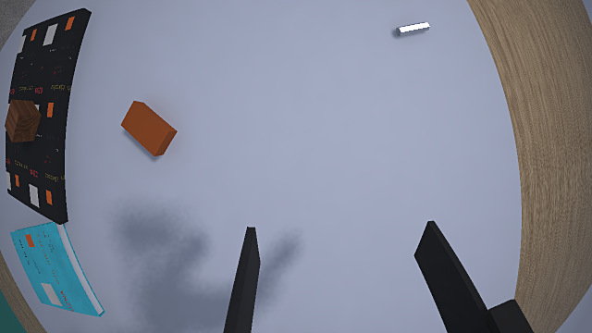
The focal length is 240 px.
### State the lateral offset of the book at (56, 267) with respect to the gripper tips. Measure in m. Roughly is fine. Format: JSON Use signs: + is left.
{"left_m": 0.33}

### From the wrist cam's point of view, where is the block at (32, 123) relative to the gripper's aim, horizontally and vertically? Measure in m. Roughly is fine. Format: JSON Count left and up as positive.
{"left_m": 0.31, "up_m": 0.05}

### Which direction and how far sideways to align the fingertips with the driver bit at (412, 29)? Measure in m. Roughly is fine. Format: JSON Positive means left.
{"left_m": -0.08}

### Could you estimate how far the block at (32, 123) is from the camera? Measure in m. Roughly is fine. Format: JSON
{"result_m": 0.14}

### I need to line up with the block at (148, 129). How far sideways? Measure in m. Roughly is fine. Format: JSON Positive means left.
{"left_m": 0.14}

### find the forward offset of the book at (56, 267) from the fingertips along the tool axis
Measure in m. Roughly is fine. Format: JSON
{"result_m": 0.03}

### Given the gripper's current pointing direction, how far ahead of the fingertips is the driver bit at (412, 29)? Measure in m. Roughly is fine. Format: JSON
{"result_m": 0.13}

